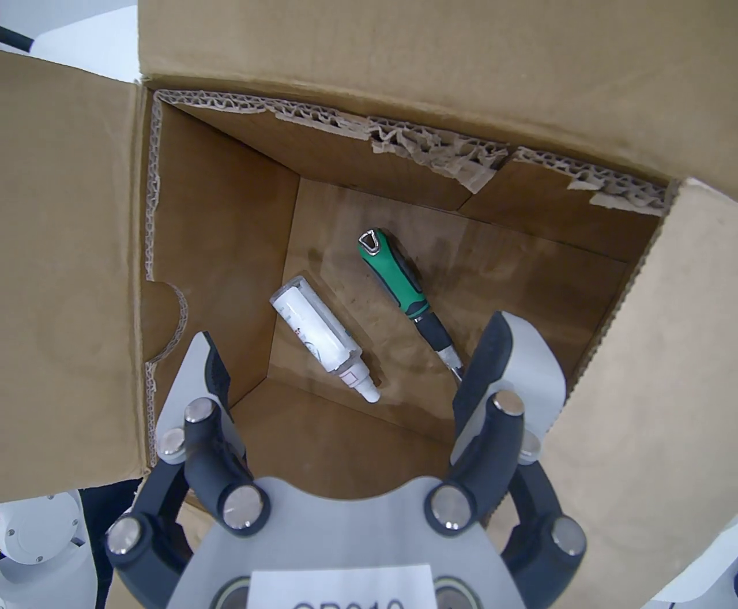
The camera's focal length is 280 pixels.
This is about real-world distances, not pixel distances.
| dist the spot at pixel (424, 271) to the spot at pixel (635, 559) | 16 inches. |
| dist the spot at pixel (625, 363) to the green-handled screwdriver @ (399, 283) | 9 inches. |
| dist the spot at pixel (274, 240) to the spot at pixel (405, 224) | 5 inches. |
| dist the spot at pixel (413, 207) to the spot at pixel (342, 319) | 5 inches. |
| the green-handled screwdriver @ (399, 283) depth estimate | 10 inches. |
